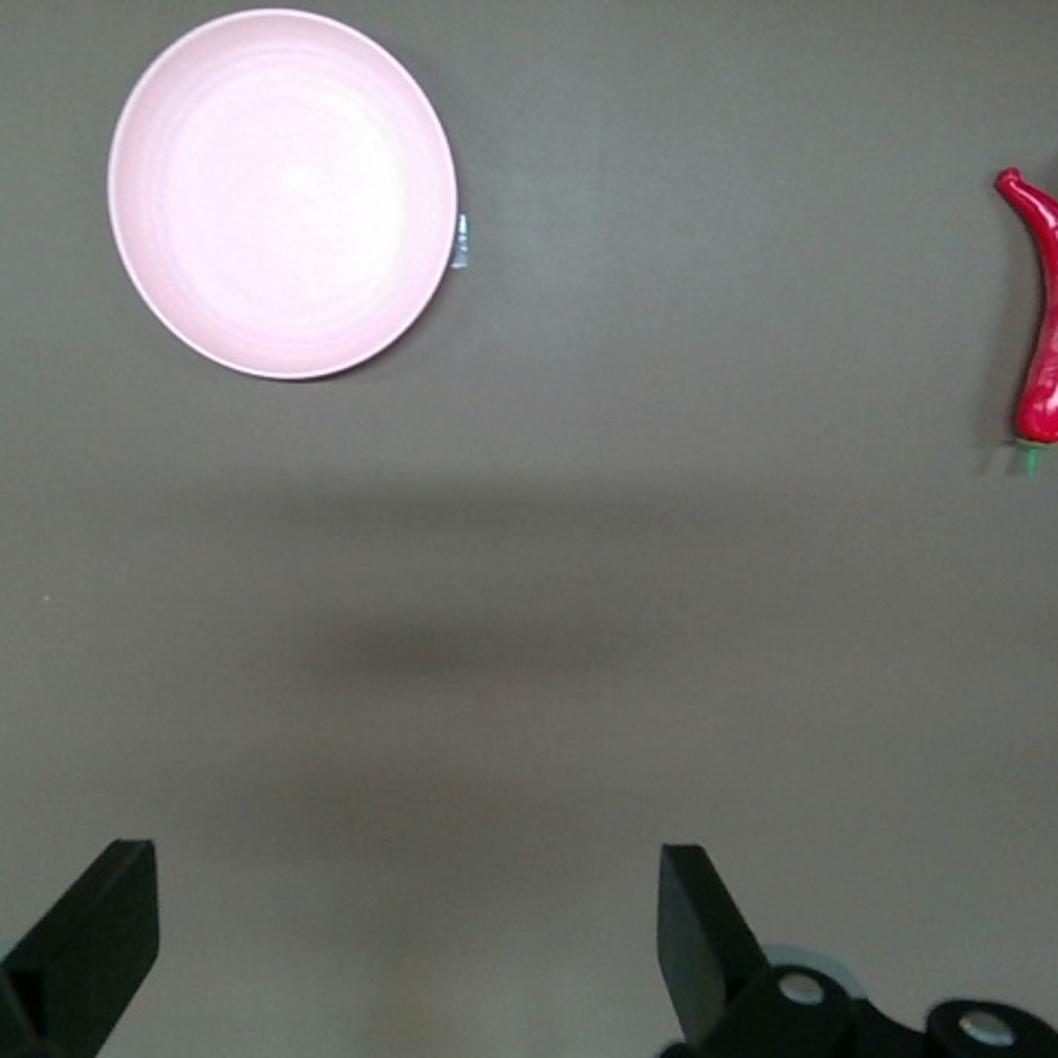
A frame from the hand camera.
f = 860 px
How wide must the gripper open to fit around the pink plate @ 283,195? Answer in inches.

7.9 inches

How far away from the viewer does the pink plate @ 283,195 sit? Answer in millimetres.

501 millimetres

